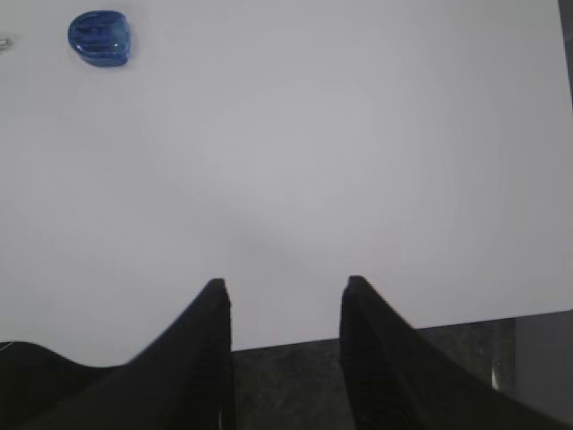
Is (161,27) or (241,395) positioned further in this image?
(241,395)

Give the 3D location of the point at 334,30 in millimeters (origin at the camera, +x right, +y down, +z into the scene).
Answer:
(37, -133, 352)

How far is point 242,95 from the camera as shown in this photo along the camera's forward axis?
33.9 centimetres

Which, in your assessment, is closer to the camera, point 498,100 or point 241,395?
point 498,100

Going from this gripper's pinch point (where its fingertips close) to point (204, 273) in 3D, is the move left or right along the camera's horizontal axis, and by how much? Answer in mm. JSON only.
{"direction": "left", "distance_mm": 61}

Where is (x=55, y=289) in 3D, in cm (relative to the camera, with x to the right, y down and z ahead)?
(-16.4, 6.5, 31.2)

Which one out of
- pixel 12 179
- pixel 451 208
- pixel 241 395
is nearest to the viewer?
pixel 12 179

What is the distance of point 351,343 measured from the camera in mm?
105

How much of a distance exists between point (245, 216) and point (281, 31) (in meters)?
0.15

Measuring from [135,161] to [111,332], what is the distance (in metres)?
0.12

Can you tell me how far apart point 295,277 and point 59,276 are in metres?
0.17

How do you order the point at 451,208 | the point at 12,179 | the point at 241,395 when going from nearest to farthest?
1. the point at 12,179
2. the point at 451,208
3. the point at 241,395

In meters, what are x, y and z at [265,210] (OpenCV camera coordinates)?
(-0.017, 0.010, 0.333)

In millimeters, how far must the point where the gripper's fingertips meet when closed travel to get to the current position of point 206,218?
215

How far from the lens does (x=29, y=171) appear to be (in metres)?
0.32

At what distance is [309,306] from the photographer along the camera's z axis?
13.01 inches

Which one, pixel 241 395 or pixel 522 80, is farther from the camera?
pixel 241 395

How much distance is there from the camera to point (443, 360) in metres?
0.08

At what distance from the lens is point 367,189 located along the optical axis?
0.34m

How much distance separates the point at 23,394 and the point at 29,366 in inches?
0.76

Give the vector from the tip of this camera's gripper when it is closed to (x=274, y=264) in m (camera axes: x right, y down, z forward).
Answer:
(-0.009, 0.025, 0.209)

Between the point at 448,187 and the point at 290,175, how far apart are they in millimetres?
127

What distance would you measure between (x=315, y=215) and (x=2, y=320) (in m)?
0.23

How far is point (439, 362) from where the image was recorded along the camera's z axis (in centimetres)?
7.7

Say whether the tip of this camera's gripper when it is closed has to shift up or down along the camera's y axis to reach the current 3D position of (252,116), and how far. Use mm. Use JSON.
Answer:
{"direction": "up", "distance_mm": 88}

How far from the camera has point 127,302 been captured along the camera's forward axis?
31.7cm

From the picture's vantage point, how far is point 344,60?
350 millimetres
